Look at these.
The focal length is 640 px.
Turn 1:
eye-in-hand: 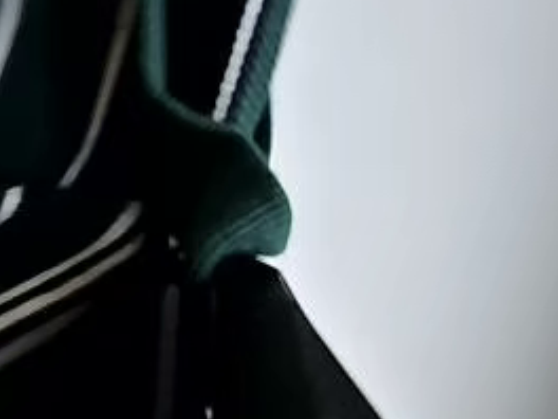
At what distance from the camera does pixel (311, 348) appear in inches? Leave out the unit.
2.8

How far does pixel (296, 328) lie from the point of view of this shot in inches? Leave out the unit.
2.9

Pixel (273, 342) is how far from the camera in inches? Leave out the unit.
2.8

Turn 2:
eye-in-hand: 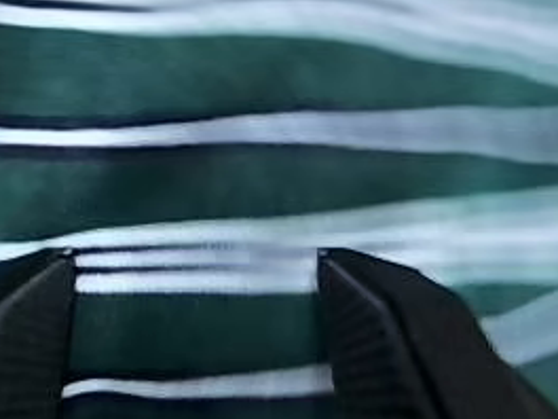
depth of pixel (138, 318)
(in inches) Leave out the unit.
3.9

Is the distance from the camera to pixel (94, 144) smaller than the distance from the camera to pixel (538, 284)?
yes

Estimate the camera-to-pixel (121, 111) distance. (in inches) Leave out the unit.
4.0

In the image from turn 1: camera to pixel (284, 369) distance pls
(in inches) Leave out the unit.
2.7

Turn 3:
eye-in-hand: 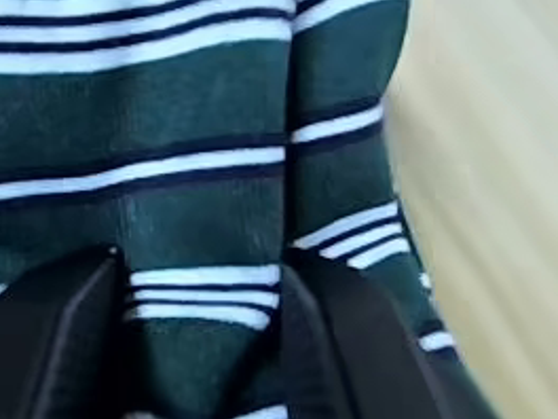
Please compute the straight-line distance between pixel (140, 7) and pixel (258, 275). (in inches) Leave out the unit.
1.8

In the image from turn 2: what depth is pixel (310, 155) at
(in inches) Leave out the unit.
4.5

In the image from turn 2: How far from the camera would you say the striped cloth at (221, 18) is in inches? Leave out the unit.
4.3

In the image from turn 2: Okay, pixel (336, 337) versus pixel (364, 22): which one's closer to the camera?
pixel (336, 337)

